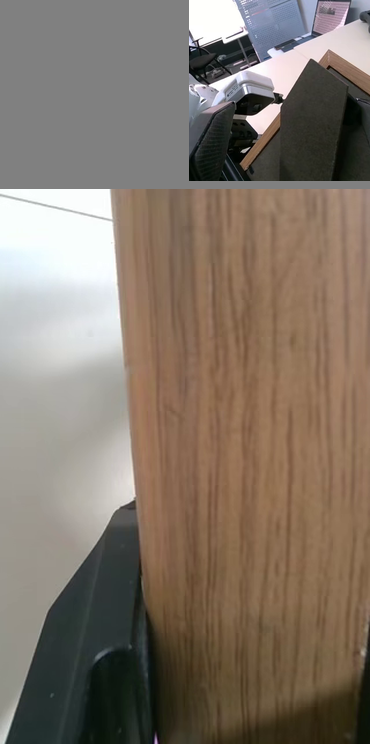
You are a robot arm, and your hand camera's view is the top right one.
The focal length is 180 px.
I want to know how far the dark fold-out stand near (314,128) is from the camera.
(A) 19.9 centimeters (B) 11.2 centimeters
B
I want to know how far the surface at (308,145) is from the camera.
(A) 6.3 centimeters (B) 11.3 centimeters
B
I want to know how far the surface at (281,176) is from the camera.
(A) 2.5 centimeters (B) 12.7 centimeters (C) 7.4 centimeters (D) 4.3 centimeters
B
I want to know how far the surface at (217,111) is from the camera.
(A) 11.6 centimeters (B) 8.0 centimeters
B
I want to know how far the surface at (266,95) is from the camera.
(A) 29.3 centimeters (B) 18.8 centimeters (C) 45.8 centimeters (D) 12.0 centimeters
B
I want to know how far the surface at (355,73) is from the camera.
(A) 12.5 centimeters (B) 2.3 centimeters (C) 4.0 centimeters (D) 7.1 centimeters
A
